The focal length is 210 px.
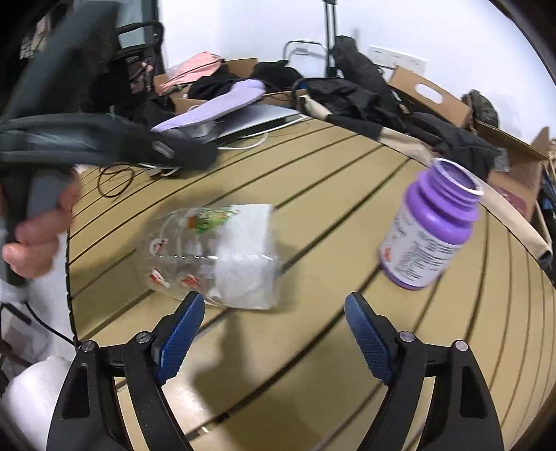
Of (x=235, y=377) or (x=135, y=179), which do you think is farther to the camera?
(x=135, y=179)

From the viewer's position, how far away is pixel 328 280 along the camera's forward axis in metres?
0.16

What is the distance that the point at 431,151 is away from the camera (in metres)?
0.30

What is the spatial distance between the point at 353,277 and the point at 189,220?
0.435ft

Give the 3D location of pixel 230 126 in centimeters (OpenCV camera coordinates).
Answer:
(-7.9, -19.5, 33.9)

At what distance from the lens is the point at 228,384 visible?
112 millimetres

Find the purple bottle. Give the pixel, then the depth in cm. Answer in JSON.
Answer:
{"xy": [427, 229], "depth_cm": 11.6}

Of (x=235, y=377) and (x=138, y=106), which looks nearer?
(x=235, y=377)

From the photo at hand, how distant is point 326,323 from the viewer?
14.1 cm

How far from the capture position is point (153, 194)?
0.821 ft

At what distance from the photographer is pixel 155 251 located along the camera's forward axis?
13.0 cm

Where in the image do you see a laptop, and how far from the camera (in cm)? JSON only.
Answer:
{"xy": [257, 120], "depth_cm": 35.8}

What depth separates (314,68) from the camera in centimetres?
81.0

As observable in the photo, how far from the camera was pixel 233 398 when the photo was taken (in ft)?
0.35

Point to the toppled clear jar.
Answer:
[212,257]

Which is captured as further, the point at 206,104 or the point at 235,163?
the point at 206,104

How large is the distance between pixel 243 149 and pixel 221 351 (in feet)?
0.95

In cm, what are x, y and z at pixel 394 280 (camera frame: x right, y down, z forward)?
(10.0, 3.8, 15.6)

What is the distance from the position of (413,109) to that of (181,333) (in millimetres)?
601

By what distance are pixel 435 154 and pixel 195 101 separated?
756 millimetres

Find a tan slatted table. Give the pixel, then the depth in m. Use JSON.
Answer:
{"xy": [313, 194], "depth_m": 0.236}
